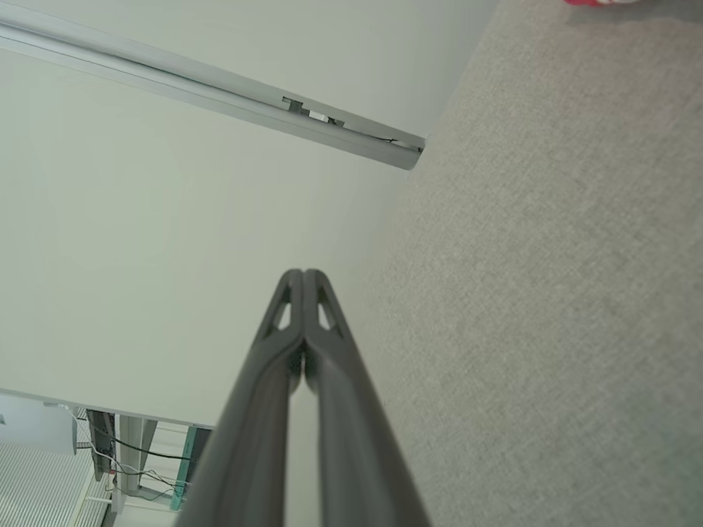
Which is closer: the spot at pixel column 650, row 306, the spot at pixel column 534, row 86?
spot at pixel column 650, row 306
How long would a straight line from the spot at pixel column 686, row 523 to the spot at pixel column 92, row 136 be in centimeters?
81
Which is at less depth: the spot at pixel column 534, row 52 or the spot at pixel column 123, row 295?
spot at pixel column 534, row 52
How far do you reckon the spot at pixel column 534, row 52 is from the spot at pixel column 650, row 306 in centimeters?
18
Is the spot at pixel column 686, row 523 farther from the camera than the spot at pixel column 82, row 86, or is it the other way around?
spot at pixel column 82, row 86
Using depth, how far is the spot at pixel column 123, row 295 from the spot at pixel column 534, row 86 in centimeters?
90
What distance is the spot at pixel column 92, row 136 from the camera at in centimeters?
62
